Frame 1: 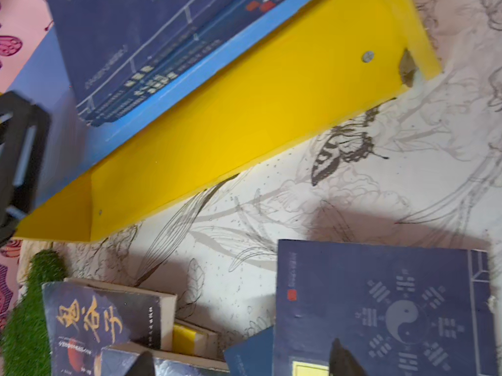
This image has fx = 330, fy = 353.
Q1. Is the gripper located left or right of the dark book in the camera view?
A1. left

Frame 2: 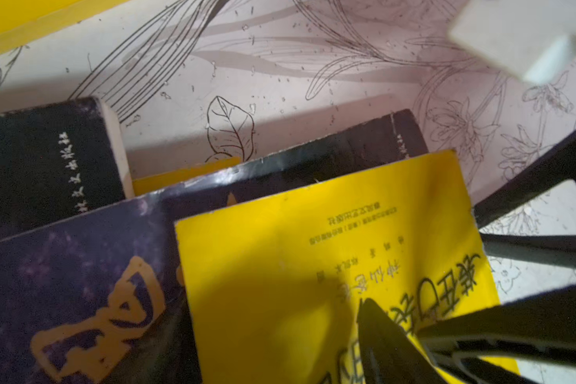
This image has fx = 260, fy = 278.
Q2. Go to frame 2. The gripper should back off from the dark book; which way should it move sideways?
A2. right

